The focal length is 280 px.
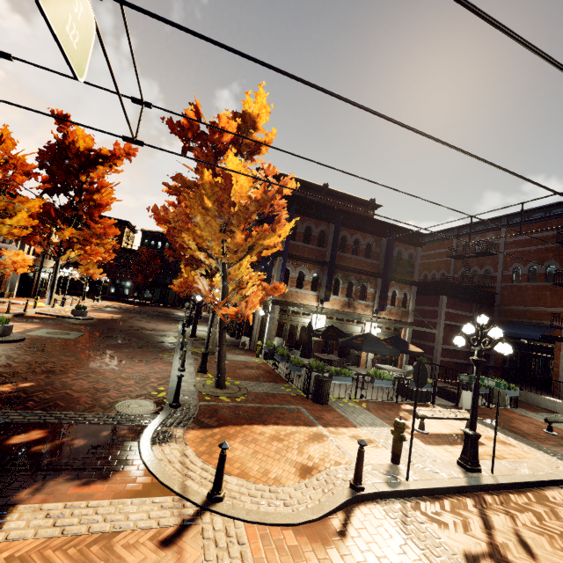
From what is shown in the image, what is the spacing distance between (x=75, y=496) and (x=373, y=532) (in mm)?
4559

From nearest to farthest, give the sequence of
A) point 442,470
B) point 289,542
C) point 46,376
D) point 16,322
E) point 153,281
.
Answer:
point 289,542 → point 442,470 → point 46,376 → point 16,322 → point 153,281

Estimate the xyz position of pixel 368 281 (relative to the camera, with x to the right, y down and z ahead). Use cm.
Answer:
(573, -3, 1862)

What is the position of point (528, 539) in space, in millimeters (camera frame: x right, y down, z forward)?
(4225, 4421, 4820)

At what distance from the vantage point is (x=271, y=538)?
157 inches

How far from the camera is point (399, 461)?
21.0 ft

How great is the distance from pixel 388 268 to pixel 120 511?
56.8 ft

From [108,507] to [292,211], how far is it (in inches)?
569

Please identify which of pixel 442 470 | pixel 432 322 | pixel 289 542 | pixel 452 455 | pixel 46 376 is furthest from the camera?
pixel 432 322

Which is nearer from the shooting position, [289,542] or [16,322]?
[289,542]

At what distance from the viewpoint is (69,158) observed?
24297mm

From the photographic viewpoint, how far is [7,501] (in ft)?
12.8

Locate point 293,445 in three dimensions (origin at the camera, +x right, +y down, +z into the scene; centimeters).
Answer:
(28, 382, 655)

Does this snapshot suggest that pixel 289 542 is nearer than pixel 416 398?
Yes

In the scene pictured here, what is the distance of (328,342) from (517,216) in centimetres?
1680

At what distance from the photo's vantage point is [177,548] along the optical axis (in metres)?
3.61

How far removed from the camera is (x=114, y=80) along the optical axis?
103 inches

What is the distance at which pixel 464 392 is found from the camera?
40.3 feet

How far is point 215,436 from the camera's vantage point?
6.55m

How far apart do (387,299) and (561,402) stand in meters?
9.94

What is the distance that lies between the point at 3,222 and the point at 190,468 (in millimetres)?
18511

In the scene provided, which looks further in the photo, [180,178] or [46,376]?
[180,178]

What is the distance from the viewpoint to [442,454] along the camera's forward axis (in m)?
7.39
